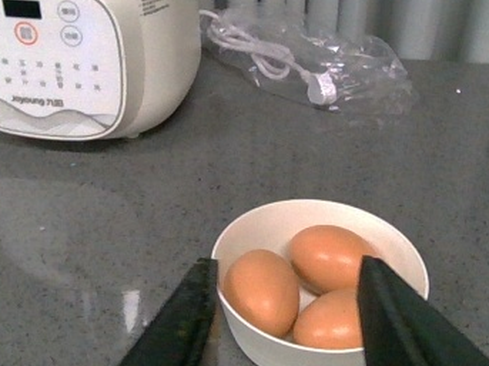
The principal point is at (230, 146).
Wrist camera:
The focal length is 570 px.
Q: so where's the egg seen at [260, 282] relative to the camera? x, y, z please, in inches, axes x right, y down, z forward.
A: [0.6, 2.9, 12.2]
